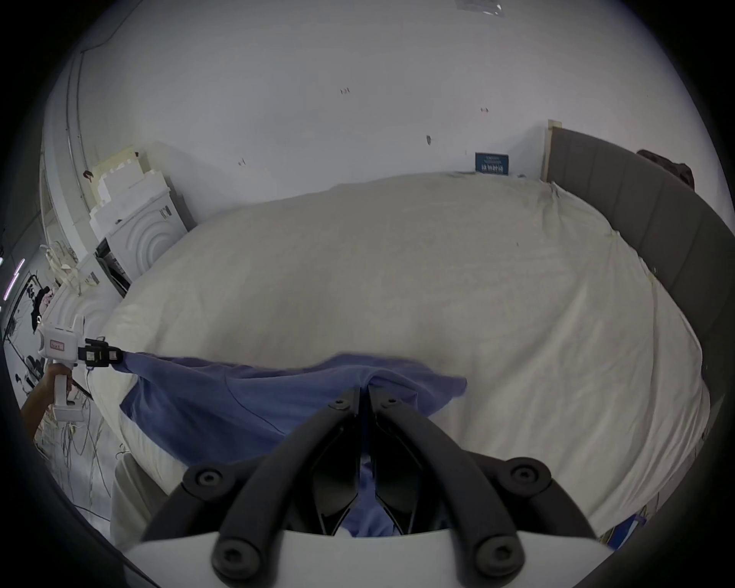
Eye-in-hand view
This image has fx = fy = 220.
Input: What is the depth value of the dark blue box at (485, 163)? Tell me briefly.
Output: Approximately 32.2 inches.
